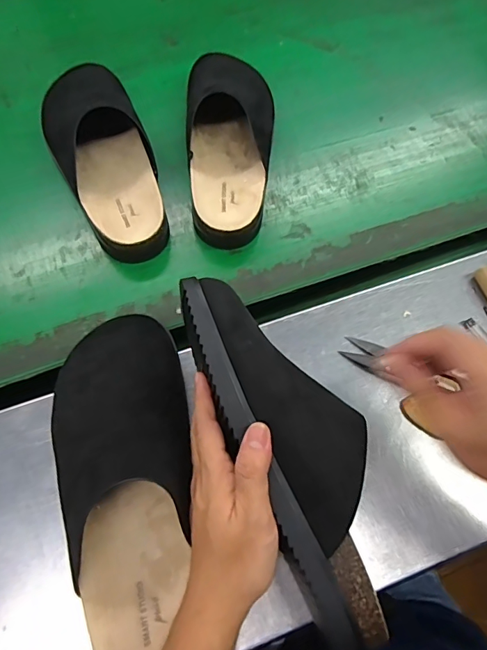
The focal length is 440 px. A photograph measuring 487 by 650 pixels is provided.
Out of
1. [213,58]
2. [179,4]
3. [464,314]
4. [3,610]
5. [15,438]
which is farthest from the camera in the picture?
[179,4]

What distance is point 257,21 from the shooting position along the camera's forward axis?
2.144 ft

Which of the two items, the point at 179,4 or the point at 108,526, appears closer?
the point at 108,526

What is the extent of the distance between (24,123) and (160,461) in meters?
0.486

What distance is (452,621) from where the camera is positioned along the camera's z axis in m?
0.409

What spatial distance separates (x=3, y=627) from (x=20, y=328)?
0.257m

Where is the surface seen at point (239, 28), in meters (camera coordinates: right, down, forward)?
(-0.006, -0.435, 0.643)

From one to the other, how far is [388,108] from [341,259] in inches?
9.76

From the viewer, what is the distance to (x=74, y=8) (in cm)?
64.6

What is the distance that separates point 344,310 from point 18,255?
355 mm

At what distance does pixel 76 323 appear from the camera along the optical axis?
1.471 ft

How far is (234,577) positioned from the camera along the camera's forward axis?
0.846 feet

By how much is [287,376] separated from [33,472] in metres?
0.240

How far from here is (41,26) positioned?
632 mm

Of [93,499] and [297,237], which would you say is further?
[297,237]

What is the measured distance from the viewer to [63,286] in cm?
46.6

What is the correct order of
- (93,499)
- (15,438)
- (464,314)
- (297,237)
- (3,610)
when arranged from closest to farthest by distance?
(93,499)
(3,610)
(15,438)
(464,314)
(297,237)

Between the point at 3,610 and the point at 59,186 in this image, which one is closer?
the point at 3,610

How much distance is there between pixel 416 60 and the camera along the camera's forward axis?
611 millimetres

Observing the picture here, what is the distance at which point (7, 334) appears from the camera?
0.445 meters

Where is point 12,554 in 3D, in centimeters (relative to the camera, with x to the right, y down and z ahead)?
(-18.5, 18.4, 35.2)

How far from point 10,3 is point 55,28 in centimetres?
8.9

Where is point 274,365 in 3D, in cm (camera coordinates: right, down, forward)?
(2.2, 2.8, 30.8)
